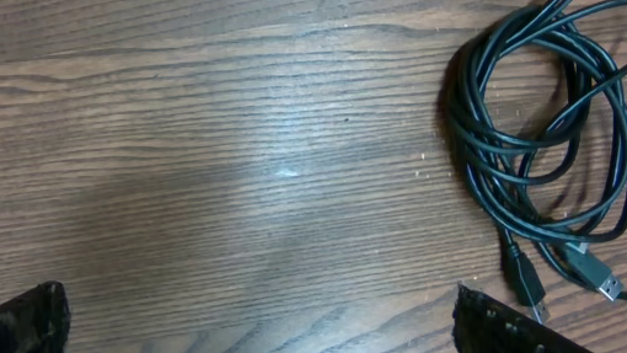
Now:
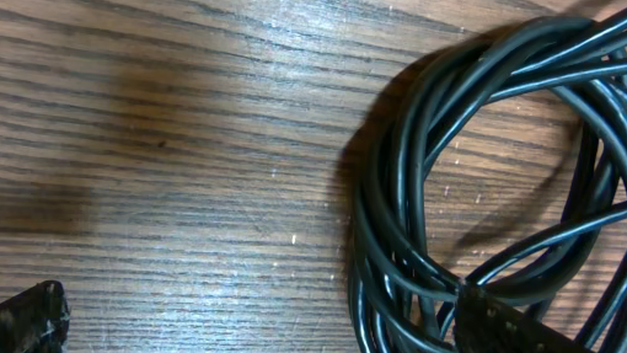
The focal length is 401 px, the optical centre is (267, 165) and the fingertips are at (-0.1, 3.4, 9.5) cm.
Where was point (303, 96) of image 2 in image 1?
[407, 81]
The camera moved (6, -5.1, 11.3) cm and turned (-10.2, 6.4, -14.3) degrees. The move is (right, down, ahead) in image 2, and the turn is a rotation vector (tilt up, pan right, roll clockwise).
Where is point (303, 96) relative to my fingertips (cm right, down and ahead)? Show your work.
Match in image 1: (407, 81)
Lens distortion: small
Without the rotation = (407, 81) rotated by (10.2, -6.4, 14.3) degrees = (389, 41)
Disparity in x = 389 − 303 = 86 px
Pixels from centre = 389 − 267 = 122 px
Depth = (focal length × move right − pixels from centre × move ahead) ÷ disparity = (401 × 6 − 122 × 11.3) ÷ 86 = (2406 − 1378.6) ÷ 86 = 1027.4 ÷ 86 = 11.9 cm
Right of the camera = (x − centre x) × depth ÷ focal length = (303 − 267) × 11.9 ÷ 401 = 1.1 cm
Down from the camera = (y − centre y) × depth ÷ focal length = (96 − 165) × 11.9 ÷ 401 = -2.0 cm
From the fingertips = (right, down, depth) − fingertips = (1.1, -2.0, 11.9) − (-0.1, 3.4, 9.5) = (1.2, -5.4, 2.4) cm
Between the fingers? no
